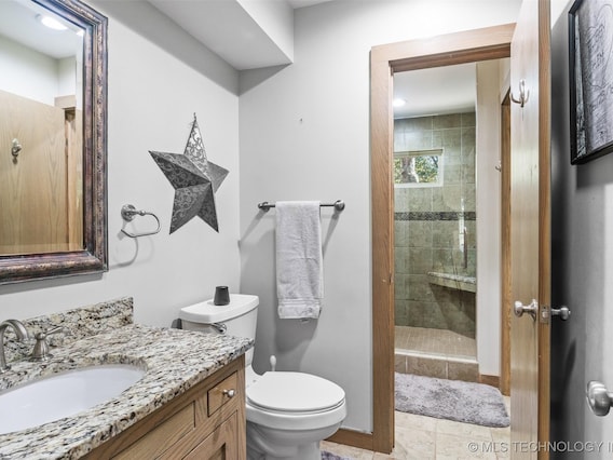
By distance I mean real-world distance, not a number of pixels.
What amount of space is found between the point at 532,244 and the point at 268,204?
4.49 feet

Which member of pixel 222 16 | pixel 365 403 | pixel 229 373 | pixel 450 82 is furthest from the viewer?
pixel 450 82

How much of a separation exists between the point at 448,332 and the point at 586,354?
274 cm

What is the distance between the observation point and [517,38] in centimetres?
132

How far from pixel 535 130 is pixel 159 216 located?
1470mm

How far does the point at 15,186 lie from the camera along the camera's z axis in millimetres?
1074

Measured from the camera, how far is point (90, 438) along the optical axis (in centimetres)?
63

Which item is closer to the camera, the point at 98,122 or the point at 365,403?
the point at 98,122

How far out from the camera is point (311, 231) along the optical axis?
76.0 inches

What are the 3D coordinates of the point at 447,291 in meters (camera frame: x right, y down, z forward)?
(1.52, 0.66, 3.69)

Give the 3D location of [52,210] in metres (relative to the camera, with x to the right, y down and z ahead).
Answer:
(-0.83, -0.07, 1.17)

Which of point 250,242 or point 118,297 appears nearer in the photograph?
point 118,297

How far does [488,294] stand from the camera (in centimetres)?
246

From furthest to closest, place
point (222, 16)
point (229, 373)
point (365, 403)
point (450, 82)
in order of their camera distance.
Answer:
1. point (450, 82)
2. point (365, 403)
3. point (222, 16)
4. point (229, 373)

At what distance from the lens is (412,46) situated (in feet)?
5.73

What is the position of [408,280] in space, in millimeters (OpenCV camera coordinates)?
(1144, 561, 3838)

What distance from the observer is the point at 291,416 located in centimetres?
142

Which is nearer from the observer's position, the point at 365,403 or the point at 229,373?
the point at 229,373

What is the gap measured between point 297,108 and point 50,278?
144 cm

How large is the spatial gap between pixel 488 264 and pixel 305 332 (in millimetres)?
1430

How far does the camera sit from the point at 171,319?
1609 mm

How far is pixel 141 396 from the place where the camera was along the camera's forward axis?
776 mm

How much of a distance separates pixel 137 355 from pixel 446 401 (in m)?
2.05
